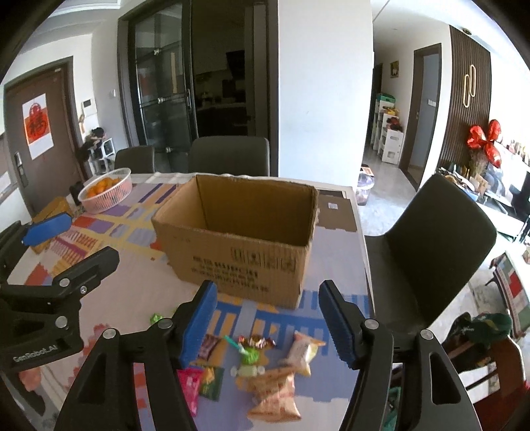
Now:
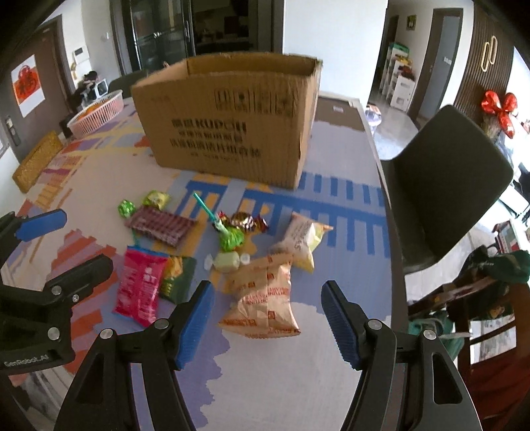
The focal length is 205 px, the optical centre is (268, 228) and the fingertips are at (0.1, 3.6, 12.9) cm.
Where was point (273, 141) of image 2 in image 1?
[279, 284]
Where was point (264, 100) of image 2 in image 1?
[272, 261]
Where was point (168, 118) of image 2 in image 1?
[189, 253]
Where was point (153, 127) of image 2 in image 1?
[174, 255]
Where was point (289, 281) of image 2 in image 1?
[293, 386]
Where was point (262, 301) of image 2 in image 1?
[276, 401]
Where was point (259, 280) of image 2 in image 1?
[273, 388]
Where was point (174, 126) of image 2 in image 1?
[195, 260]
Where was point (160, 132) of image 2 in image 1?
[181, 260]
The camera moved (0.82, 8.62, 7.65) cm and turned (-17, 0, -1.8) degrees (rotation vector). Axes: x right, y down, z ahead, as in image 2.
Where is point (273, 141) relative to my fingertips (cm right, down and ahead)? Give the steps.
Same point in image 1: (279, 284)
Lens distortion: too large to triangulate
Estimated depth ≈ 20.3 cm
Right of the camera ≈ 0.6 cm
Down from the camera ≈ -9.2 cm
Offset = (right, down, depth) - fingertips = (0.6, -9.2, 20.3) - (0.1, 3.6, 12.9) = (0.5, -12.8, 7.4) cm
If I closed now, would that point be between the fingertips? no
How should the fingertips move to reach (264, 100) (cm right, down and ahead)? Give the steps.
Same point in image 1: (272, 261)
Lens distortion: too large to triangulate
Estimated depth ≈ 16.4 cm
Right of the camera ≈ -0.3 cm
Down from the camera ≈ -11.9 cm
Offset = (right, down, depth) - fingertips = (-0.3, -11.9, 16.4) - (0.1, 3.6, 12.9) = (-0.4, -15.5, 3.5) cm
If I closed now, would that point be between the fingertips? no
